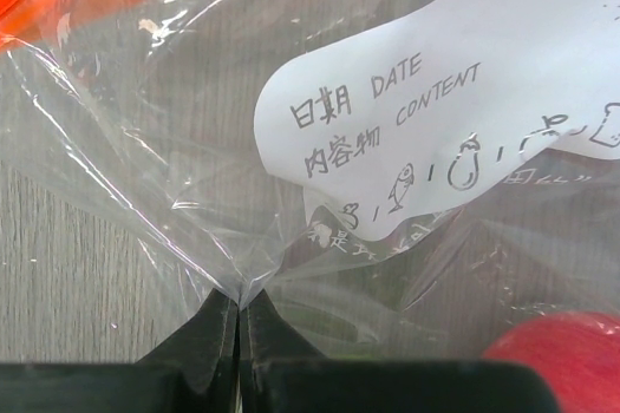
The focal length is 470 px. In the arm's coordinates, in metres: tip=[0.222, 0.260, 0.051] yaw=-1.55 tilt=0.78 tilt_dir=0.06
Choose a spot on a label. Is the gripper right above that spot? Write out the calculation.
Label: at (399, 120)
Going straight down, the gripper lands at: (243, 266)
Gap right in the image: about 0.059 m
Gap up in the image: about 0.057 m
Image right, in the arm's axes = (cos(yaw), sin(yaw)) = (cos(-1.55), sin(-1.55)) = (0.021, -1.000)
Image up, in the arm's axes = (-sin(yaw), cos(yaw)) = (1.000, 0.021)
Move = gap right * image right + gap up * image up = 0.059 * (0.021, -1.000) + 0.057 * (1.000, 0.021) = (0.058, -0.058) m
Target = tip + move = (0.222, 0.260) + (0.058, -0.058) = (0.280, 0.202) m
Length of the move = sqrt(0.058^2 + (-0.058)^2) = 0.082 m
Lined up (within 0.02 m)? 0.082 >= 0.02, so no
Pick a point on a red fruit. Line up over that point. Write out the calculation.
Red fruit: at (599, 385)
Going straight down, the gripper lands at: (243, 266)
Gap right in the image: about 0.102 m
Gap up in the image: about -0.023 m
Image right, in the arm's axes = (cos(yaw), sin(yaw)) = (cos(-1.55), sin(-1.55)) = (0.021, -1.000)
Image up, in the arm's axes = (-sin(yaw), cos(yaw)) = (1.000, 0.021)
Move = gap right * image right + gap up * image up = 0.102 * (0.021, -1.000) + (-0.023) * (1.000, 0.021) = (-0.021, -0.102) m
Target = tip + move = (0.222, 0.260) + (-0.021, -0.102) = (0.201, 0.158) m
Length of the move = sqrt((-0.021)^2 + (-0.102)^2) = 0.104 m
Lined up to begin with (within 0.02 m)? 0.104 >= 0.02, so no
